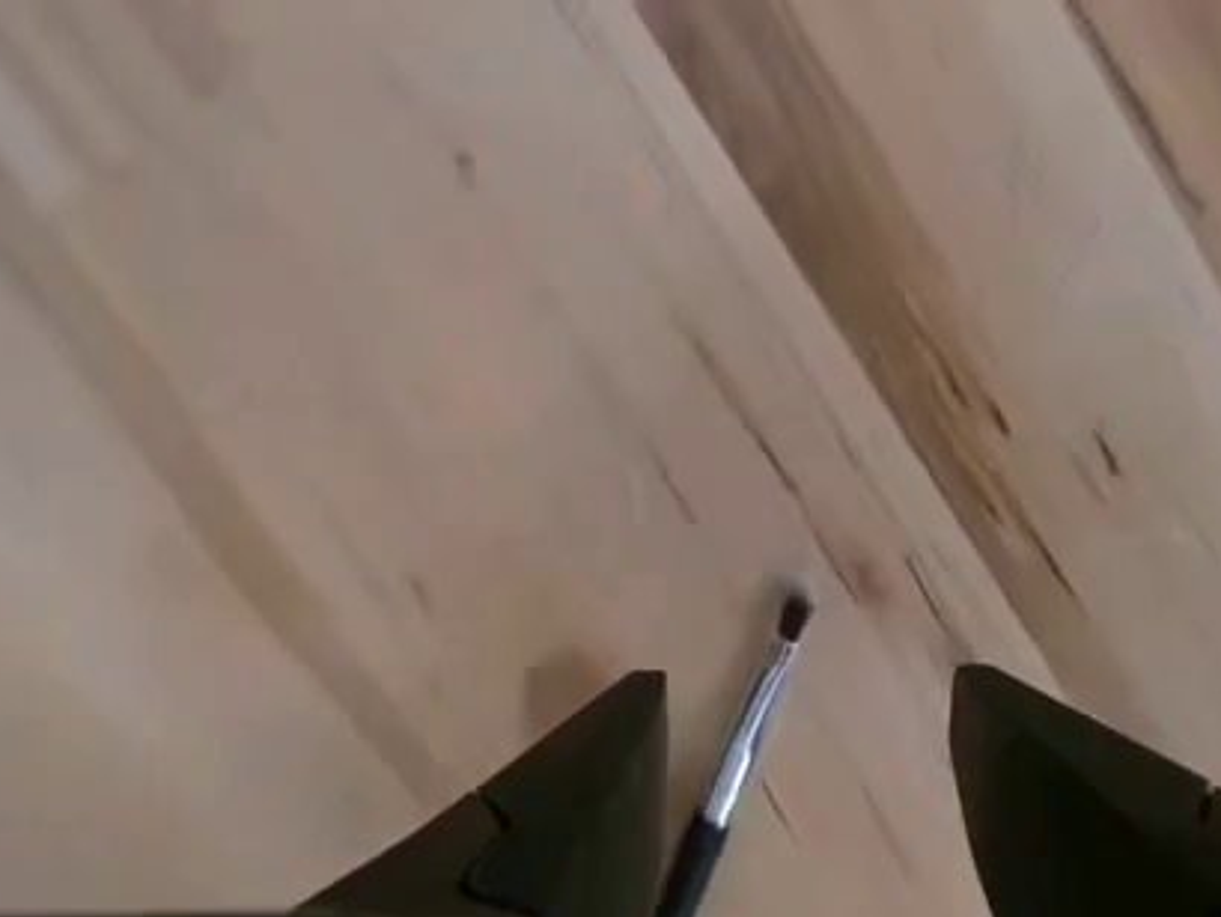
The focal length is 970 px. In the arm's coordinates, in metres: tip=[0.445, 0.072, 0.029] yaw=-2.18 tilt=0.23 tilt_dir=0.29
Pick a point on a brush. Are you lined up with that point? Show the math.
Brush: pixel (731, 781)
Going straight down, the gripper lands at: (848, 613)
Offset right in the image: about -0.017 m
Offset up in the image: about -0.028 m
Image right, in the arm's axes = (cos(yaw), sin(yaw)) = (cos(-2.18), sin(-2.18)) = (-0.572, -0.820)
Image up, in the arm's axes = (-sin(yaw), cos(yaw)) = (0.820, -0.572)
Move = offset right * image right + offset up * image up = -0.017 * (-0.572, -0.820) + (-0.028) * (0.820, -0.572) = (-0.013, 0.030) m
Target = tip + move = (0.445, 0.072) + (-0.013, 0.030) = (0.432, 0.102) m
Length of the move = sqrt((-0.013)^2 + 0.030^2) = 0.033 m
Lined up (within 0.02 m)? 0.033 >= 0.02, so no
